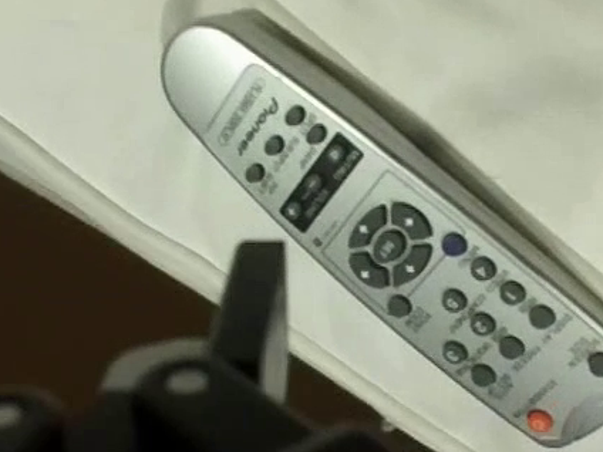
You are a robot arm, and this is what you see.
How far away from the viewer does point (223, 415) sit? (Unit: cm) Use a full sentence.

The camera is separated from point (223, 415) by 11.2 centimetres.

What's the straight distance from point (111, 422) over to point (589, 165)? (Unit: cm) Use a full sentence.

The distance from point (111, 422) to point (589, 165) is 20.4 centimetres.

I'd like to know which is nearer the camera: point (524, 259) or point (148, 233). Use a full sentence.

Of point (524, 259) and point (148, 233), nearest the camera position is point (524, 259).

